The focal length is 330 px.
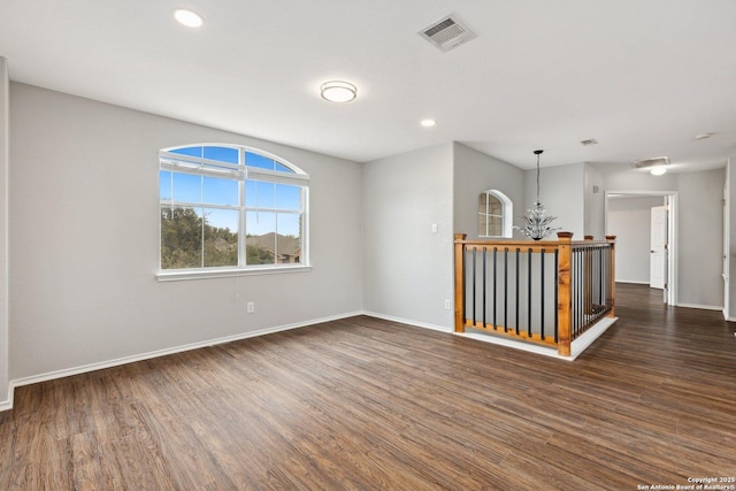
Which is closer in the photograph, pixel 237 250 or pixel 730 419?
pixel 730 419

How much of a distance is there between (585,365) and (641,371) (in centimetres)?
43

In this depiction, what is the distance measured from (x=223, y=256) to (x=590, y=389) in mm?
4058

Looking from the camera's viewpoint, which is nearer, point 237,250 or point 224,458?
point 224,458

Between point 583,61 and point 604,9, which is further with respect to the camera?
point 583,61

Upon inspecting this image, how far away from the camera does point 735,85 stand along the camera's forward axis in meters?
2.83

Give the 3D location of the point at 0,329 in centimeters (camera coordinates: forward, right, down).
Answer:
(243, -268, 61)

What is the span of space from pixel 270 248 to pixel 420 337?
7.72ft

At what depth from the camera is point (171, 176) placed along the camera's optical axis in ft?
12.3

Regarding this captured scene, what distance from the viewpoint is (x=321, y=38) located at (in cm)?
219

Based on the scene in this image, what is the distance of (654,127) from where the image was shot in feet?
12.8

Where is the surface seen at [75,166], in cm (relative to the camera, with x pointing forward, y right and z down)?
(310, -272, -74)

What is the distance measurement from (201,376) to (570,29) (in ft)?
12.8

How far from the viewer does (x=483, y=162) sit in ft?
16.9

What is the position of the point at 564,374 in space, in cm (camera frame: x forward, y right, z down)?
(306, 180, 118)

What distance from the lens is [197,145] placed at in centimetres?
388

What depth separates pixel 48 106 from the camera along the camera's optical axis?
2.97m

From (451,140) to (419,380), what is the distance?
3.07m

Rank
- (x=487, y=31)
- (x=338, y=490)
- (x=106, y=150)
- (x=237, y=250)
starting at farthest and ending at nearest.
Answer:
1. (x=237, y=250)
2. (x=106, y=150)
3. (x=487, y=31)
4. (x=338, y=490)

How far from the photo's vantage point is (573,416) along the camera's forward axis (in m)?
2.31

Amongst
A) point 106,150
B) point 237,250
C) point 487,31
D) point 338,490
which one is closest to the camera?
point 338,490

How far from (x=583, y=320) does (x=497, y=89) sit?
3163 mm

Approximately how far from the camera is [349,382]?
291cm
